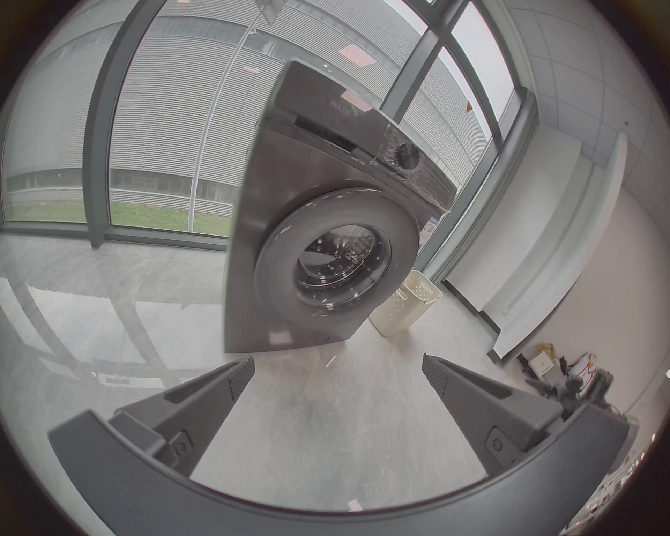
> Camera distance of pixel column 474, row 300?
81.7 in.
> Camera distance of pixel column 320, row 151?
11.1 in.
> Camera distance of pixel column 413, row 302?
34.6 in.
> Camera distance of pixel column 357, row 203?
15.2 in.
> Camera distance of pixel column 432, row 203?
18.7 in.
> Camera distance of pixel column 417, row 285?
47.7 in.
